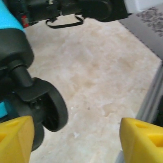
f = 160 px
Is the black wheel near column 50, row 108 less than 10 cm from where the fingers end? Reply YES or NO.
YES.

